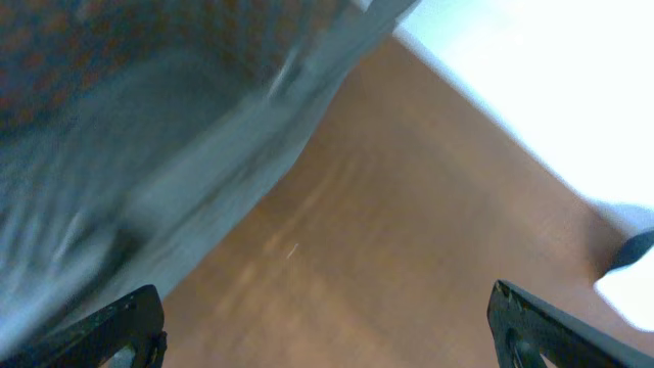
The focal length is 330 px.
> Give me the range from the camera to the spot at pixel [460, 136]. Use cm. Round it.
About 53 cm from the camera.
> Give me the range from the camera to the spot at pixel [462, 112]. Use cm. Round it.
About 55 cm from the camera.
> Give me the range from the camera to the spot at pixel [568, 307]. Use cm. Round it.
About 45 cm from the camera.
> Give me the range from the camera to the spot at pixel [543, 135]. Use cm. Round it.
About 55 cm from the camera.
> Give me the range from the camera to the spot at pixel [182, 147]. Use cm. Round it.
About 39 cm from the camera.
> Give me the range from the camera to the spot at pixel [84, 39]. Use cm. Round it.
About 34 cm from the camera.
